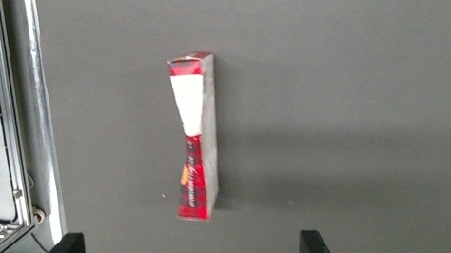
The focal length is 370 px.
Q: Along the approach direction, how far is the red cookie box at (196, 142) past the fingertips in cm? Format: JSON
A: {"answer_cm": 29.4}
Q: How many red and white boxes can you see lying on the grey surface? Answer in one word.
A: One
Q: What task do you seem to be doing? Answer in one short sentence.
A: I seem to be getting ready to pick up a narrow box from a grey surface.
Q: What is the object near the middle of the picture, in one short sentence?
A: It is a long, narrow red and white cardboard box.
